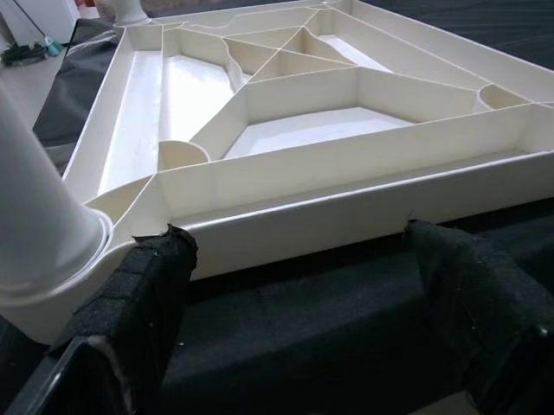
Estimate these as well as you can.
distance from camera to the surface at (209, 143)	213 millimetres
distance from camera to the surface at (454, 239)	83 millimetres
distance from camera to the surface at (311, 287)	160 millimetres
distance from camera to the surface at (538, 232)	167 millimetres
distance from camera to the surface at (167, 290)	80 millimetres
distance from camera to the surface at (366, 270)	164 millimetres
